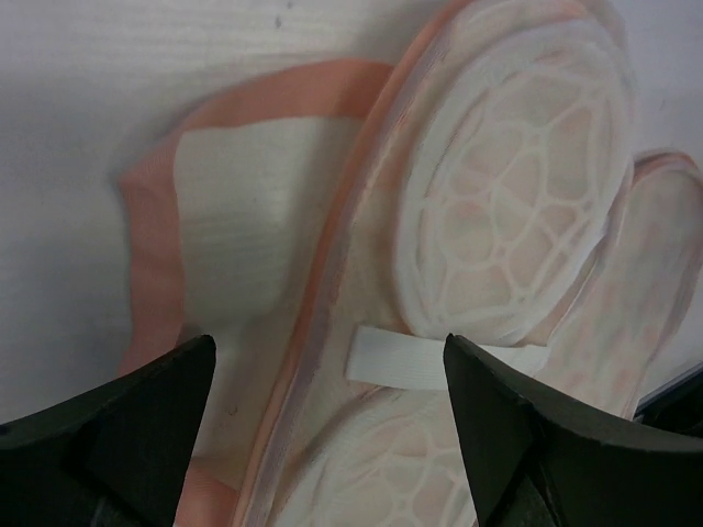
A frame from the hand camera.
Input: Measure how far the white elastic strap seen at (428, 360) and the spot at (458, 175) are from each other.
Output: approximately 0.082 m
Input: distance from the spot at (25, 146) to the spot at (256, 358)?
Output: approximately 0.101 m
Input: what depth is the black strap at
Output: not in view
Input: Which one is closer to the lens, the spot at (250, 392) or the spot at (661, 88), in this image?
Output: the spot at (250, 392)
